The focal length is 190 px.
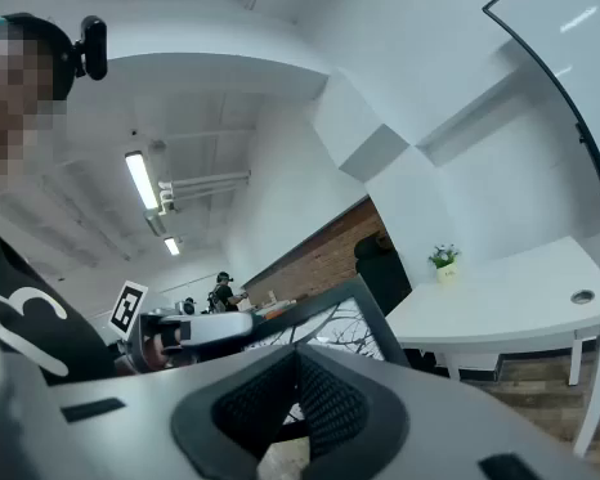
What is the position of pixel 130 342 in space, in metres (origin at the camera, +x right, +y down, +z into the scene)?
(-0.183, 0.107, 0.153)

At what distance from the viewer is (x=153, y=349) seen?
161mm

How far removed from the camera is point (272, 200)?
2.505 meters

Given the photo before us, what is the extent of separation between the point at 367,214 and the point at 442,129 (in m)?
0.823

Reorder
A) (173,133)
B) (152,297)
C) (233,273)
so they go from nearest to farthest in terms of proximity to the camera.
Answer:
(152,297)
(173,133)
(233,273)

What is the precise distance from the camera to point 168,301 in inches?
8.32

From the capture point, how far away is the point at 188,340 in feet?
0.532

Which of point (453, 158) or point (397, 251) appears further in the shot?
point (397, 251)

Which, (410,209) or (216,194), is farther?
(216,194)

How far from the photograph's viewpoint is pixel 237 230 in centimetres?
416.3

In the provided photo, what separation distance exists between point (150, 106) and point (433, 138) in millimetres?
2498

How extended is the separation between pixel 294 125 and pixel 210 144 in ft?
4.706

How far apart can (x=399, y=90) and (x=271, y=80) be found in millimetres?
721

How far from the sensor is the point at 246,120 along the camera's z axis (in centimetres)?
228.1

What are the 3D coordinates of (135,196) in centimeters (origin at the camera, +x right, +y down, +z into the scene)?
(-294.3, -82.8, 288.6)

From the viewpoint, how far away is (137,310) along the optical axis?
170mm

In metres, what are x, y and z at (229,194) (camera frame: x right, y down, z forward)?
(-1.420, -0.924, 3.806)

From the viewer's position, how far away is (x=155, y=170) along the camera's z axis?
240.6cm

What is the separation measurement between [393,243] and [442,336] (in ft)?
2.591

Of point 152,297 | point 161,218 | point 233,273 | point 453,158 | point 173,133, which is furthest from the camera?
point 233,273

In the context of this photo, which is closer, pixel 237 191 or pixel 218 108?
pixel 218 108

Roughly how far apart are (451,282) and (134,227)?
209.59 inches

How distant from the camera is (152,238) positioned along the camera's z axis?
436.9cm
